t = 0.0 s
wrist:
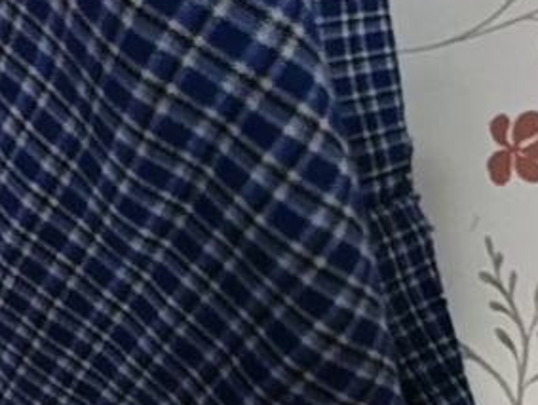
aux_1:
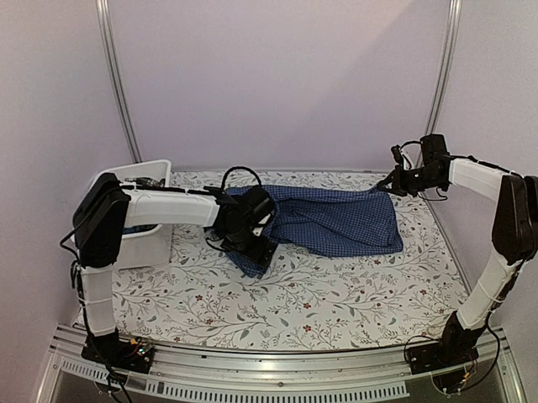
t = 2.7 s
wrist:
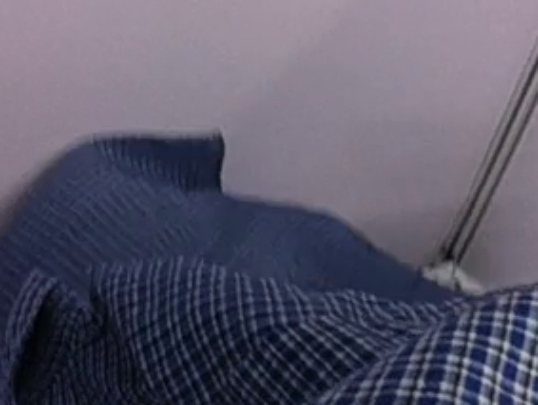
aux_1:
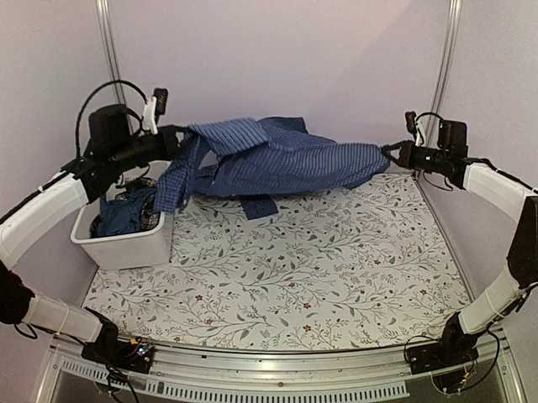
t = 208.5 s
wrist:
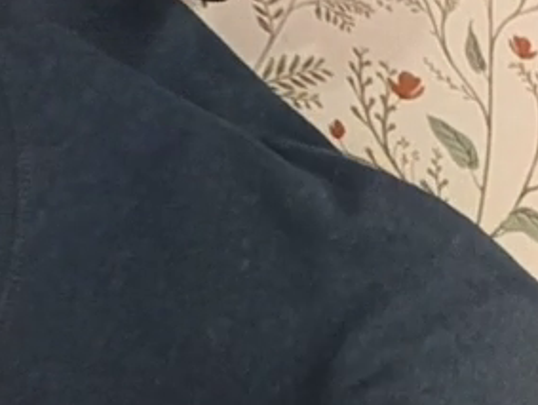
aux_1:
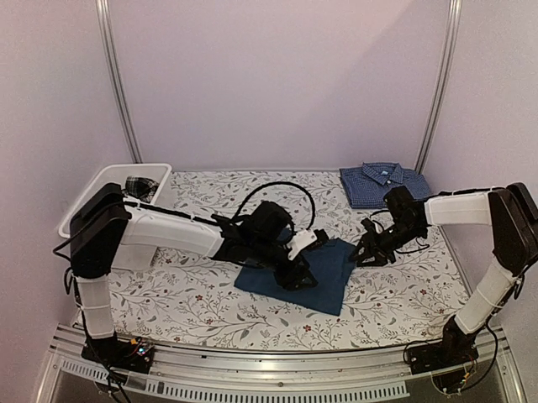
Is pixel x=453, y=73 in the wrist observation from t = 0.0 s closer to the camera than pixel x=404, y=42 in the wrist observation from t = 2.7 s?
Yes.

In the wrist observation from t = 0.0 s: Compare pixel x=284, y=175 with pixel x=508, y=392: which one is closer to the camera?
Pixel x=284, y=175.

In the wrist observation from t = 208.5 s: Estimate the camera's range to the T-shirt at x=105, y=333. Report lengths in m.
Approximately 0.169 m.

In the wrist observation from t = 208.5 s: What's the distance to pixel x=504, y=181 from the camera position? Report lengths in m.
Approximately 0.210 m.

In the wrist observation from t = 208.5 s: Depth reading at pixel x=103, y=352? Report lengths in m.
Approximately 0.167 m.

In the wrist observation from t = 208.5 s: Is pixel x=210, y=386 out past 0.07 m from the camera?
Yes.

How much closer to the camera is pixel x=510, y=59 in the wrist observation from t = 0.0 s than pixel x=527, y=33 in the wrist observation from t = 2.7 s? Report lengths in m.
0.682 m.

